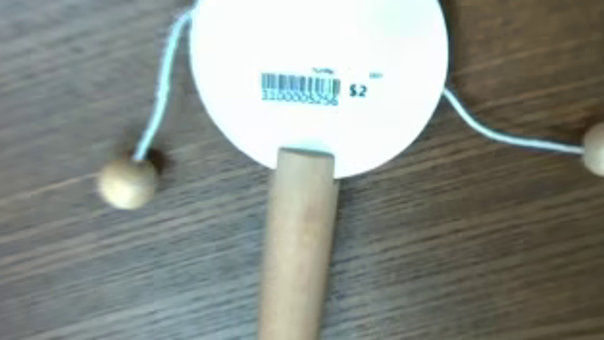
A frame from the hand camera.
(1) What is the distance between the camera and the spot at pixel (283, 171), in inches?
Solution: Estimated at 5 inches.
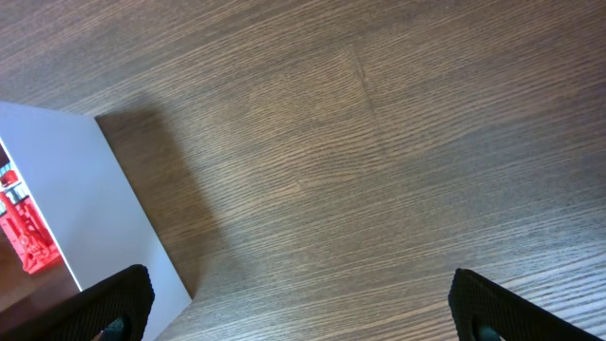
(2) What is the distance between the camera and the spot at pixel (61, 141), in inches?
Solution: Estimated at 9 inches.
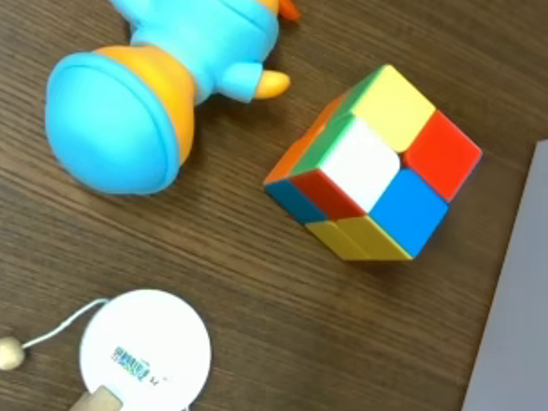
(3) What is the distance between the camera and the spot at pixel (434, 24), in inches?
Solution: Estimated at 11 inches.
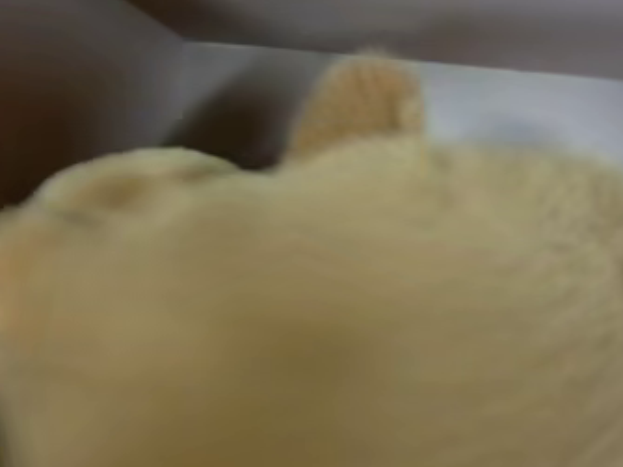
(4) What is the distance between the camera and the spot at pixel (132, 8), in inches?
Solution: Estimated at 5 inches.
